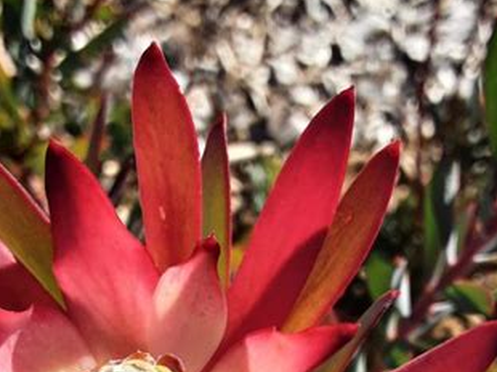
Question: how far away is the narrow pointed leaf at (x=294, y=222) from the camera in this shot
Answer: 0.216 m

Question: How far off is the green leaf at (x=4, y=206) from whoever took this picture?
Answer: 0.227 m

